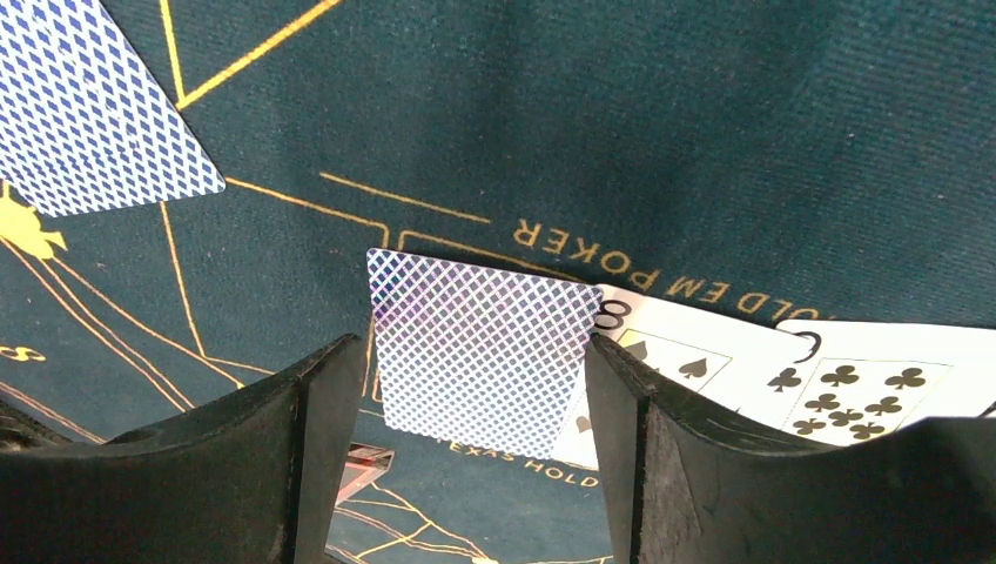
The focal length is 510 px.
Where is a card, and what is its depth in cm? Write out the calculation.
Pixel: (482, 329)
Endpoints: (375, 337), (577, 374)
Span in pixels = √((577 - 375)² + (374 - 337)²) = 205 px
Actual span ≈ 6.4 cm
Depth = focal length · actual span / span in pixels = 510 · 6.4 / 205 = 15.9 cm
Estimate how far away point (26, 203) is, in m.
0.14
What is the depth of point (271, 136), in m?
0.11
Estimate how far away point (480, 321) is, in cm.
14.6
